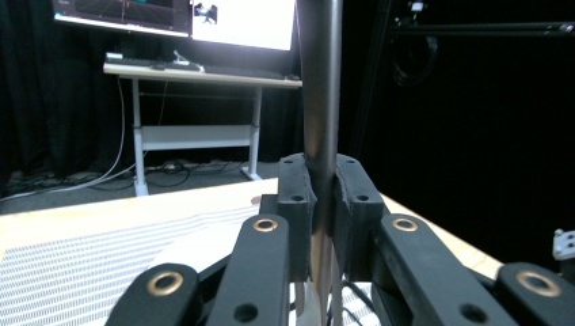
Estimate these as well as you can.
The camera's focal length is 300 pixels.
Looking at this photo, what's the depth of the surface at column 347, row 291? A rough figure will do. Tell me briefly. Estimated at 14 inches.
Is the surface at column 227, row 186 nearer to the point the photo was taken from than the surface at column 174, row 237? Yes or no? No.
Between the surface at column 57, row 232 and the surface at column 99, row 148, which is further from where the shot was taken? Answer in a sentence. I think the surface at column 99, row 148.
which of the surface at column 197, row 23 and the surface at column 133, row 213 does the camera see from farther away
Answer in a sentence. The surface at column 197, row 23 is the farther one.
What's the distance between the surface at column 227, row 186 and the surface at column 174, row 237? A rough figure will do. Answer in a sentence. I get 7 inches.
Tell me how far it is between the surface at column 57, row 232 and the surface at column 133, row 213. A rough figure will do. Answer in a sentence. That's roughly 4 inches.
